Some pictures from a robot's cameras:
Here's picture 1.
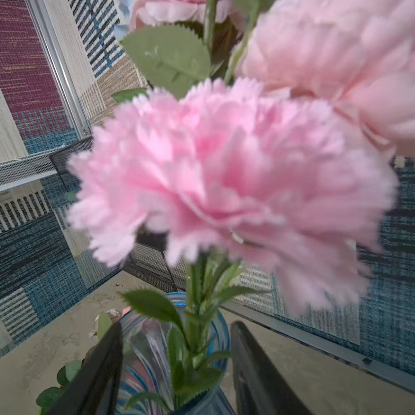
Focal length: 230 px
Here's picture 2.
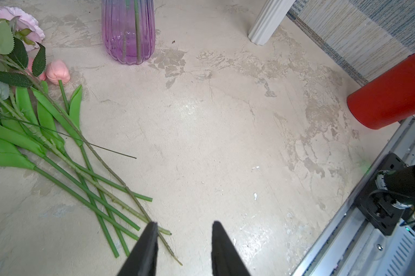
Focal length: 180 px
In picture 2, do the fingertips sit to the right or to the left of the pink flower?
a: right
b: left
a
